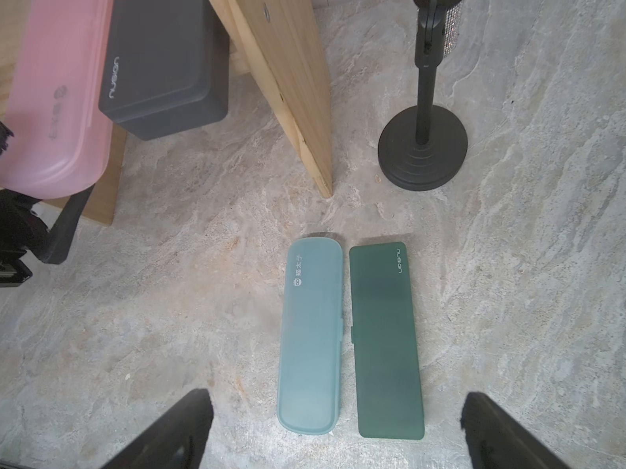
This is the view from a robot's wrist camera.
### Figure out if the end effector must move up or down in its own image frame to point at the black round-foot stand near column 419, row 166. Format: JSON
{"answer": "up"}

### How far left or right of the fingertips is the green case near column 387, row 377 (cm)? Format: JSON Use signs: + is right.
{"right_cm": 5.6}

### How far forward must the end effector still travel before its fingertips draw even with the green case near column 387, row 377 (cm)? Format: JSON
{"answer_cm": 14.5}

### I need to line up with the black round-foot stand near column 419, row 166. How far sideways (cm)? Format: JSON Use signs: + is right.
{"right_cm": 10.4}

